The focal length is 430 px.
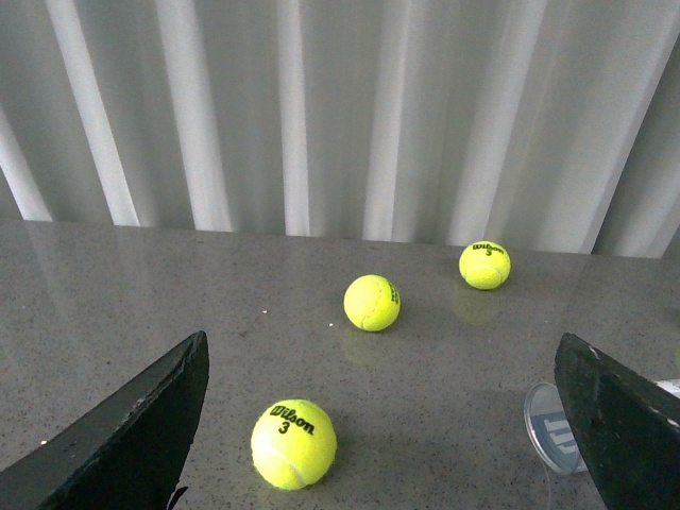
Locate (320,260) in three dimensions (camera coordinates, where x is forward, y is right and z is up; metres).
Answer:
(0.658, -0.030, 0.000)

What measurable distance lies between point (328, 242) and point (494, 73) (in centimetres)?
34.8

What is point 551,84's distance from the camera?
1.938 feet

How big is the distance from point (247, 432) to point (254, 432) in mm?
59

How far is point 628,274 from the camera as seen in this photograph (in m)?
0.671

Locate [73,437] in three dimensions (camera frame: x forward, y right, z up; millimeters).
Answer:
(65, -41, -27)

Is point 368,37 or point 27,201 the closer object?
point 368,37

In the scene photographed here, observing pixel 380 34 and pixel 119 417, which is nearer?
pixel 119 417

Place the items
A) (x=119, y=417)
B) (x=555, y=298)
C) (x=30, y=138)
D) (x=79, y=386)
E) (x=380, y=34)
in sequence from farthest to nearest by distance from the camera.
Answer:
(x=30, y=138) → (x=555, y=298) → (x=380, y=34) → (x=79, y=386) → (x=119, y=417)

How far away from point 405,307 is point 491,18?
0.394 m

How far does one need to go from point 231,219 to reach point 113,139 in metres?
0.210

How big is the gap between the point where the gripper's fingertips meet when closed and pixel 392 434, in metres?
0.328

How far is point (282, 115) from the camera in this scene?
2.035ft

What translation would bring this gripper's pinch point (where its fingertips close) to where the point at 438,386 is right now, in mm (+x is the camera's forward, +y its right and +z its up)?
(347, 96, -111)

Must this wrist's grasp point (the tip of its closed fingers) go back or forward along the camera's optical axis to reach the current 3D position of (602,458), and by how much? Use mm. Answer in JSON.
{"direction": "back", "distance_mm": 18}

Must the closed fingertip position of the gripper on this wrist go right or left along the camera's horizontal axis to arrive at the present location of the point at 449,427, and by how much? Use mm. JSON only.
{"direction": "right", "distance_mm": 97}

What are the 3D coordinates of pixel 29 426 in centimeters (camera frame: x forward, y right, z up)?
(38.3, -28.3, -15.1)

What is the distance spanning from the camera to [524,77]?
56.8cm

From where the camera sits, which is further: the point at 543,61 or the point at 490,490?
the point at 543,61

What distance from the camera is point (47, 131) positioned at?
0.668 meters

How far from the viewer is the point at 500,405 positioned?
431mm

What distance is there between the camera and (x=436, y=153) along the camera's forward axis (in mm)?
653

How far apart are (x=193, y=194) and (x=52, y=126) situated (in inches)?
9.43

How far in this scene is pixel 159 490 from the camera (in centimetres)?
7.8

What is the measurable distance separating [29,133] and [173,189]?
228 millimetres

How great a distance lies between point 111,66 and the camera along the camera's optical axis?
585 mm

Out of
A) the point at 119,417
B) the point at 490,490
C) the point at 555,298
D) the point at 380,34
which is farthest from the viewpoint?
the point at 555,298
